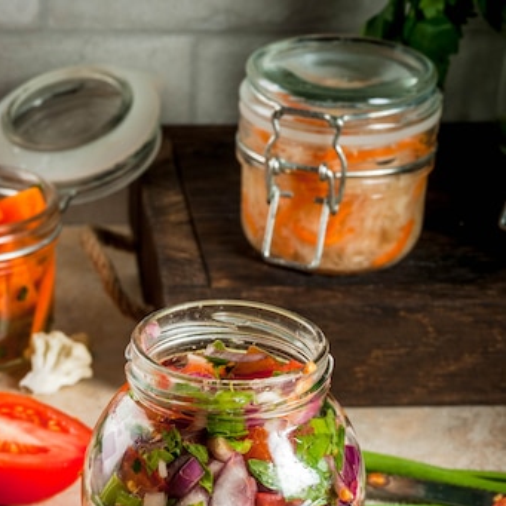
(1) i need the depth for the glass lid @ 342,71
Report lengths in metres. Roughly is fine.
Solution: 1.04m.
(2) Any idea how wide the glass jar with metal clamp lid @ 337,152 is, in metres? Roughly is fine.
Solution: 0.09m.
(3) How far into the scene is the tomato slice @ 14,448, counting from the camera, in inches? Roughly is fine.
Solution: 37in.
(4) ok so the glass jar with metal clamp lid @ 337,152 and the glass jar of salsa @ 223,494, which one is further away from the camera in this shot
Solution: The glass jar with metal clamp lid.
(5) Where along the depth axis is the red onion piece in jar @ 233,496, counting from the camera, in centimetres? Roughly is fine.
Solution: 77cm.
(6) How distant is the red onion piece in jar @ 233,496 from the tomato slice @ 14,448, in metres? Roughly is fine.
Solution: 0.19m.
